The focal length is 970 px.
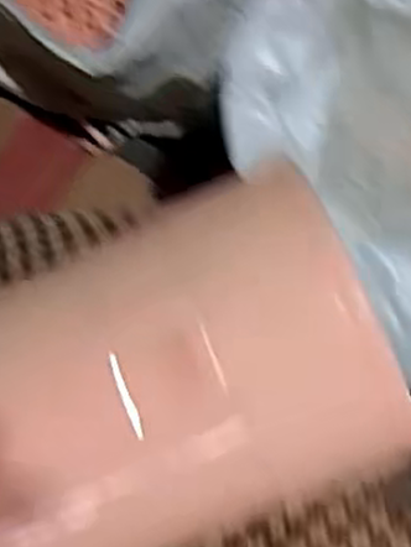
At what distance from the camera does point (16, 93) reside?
102.4 centimetres

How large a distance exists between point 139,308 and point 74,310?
2.6cm

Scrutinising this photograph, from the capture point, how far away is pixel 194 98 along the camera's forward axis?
986 mm

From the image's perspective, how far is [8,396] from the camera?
373 mm

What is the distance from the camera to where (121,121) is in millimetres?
1034

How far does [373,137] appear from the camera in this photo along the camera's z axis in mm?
807

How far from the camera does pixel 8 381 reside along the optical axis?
37.5cm

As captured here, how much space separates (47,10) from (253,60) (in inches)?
16.55

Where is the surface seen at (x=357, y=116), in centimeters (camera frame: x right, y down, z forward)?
(12.7, -13.1, 79.9)

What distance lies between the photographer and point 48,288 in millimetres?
394

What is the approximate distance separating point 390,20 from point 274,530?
48.3cm

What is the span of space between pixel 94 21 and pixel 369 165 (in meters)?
0.39

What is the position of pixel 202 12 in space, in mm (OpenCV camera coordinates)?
(-3, -243, 880)

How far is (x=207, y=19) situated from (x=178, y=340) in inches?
22.70

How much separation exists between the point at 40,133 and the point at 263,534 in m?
0.69

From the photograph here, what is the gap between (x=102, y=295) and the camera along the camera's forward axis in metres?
0.39

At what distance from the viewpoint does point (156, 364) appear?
0.38 metres

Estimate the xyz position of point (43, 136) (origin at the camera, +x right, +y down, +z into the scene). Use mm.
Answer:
(-177, -149, 1046)
